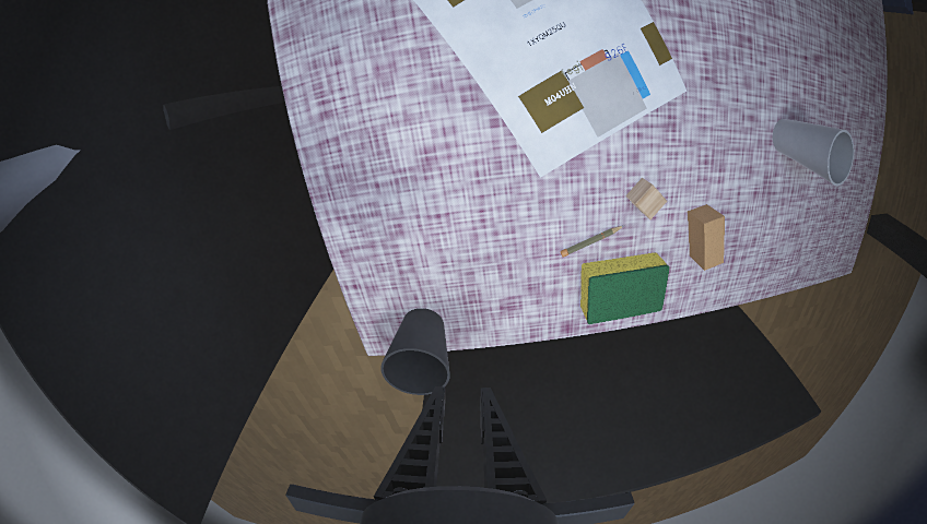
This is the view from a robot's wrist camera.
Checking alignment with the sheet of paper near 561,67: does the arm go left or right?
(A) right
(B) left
A
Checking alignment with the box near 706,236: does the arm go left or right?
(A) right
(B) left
A
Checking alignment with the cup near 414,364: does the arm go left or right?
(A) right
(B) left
B
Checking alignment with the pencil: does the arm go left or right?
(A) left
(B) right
B
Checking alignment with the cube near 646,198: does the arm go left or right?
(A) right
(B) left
A
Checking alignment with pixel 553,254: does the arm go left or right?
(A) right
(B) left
A
